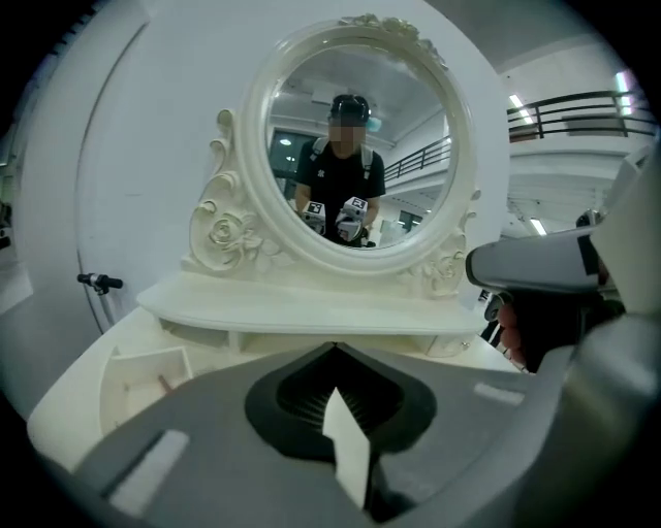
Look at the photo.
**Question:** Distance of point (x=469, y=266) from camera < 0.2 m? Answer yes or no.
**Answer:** yes

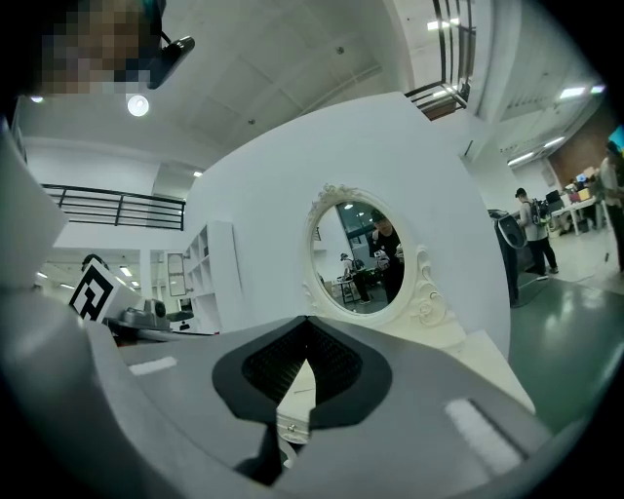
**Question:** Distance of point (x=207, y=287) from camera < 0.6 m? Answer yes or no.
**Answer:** no

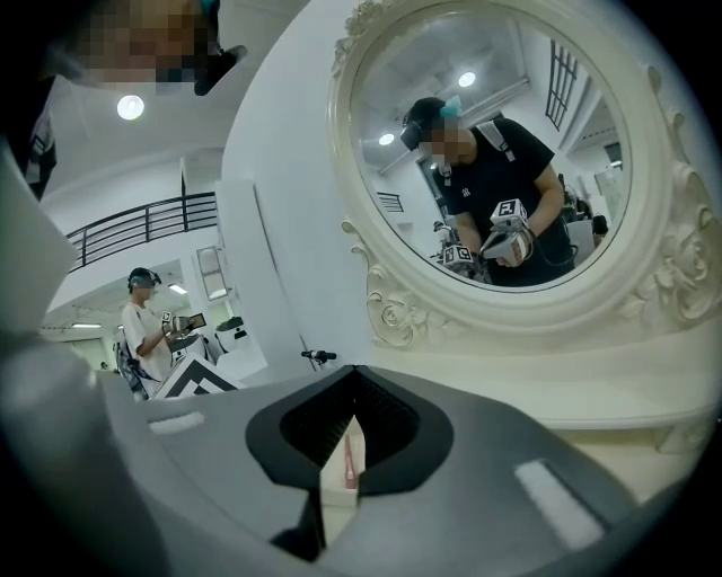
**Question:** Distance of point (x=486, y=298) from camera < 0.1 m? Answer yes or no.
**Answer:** no

